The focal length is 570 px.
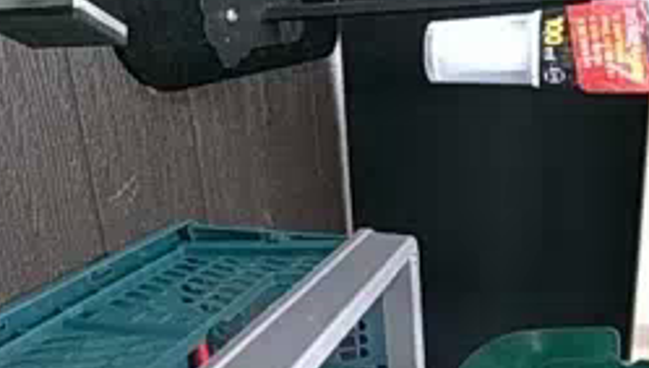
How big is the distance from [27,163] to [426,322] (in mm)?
405

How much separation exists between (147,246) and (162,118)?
7.7 cm

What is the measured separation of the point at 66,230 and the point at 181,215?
81mm

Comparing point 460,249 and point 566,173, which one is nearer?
point 566,173

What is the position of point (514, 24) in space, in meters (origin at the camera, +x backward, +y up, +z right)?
(-0.267, 0.076, 0.091)

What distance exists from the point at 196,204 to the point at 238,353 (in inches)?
7.55

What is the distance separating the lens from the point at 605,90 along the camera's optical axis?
0.802 ft

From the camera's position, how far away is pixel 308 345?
0.19 m

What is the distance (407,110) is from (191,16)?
0.770 feet

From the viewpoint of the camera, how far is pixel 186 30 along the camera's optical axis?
348mm

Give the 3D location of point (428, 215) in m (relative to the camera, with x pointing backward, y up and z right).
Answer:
(-0.534, -0.030, 0.100)

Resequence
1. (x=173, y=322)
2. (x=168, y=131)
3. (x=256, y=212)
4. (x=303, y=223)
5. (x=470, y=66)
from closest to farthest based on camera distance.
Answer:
1. (x=173, y=322)
2. (x=470, y=66)
3. (x=168, y=131)
4. (x=256, y=212)
5. (x=303, y=223)

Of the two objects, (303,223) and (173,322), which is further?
(303,223)

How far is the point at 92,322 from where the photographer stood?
0.26 metres

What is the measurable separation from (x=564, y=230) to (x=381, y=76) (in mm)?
217

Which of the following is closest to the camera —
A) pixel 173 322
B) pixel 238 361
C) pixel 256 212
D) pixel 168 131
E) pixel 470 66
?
pixel 238 361

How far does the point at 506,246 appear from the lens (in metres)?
0.50

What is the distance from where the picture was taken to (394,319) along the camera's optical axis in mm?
295

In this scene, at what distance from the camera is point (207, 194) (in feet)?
1.25

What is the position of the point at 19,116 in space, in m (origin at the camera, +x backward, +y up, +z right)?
(-0.265, 0.029, -0.133)

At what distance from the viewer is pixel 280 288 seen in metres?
0.27

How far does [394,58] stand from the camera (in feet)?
1.71
